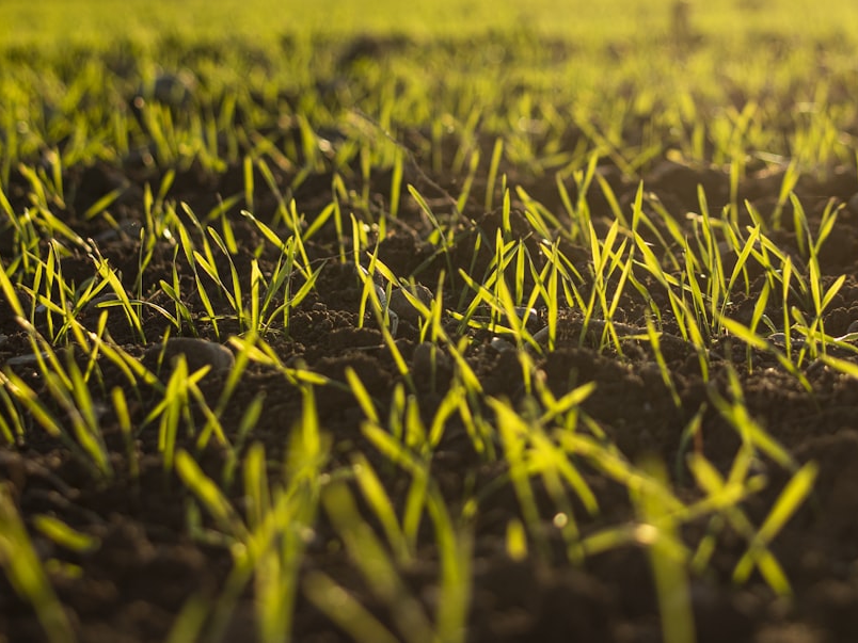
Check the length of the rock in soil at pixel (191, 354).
About 6.0 cm
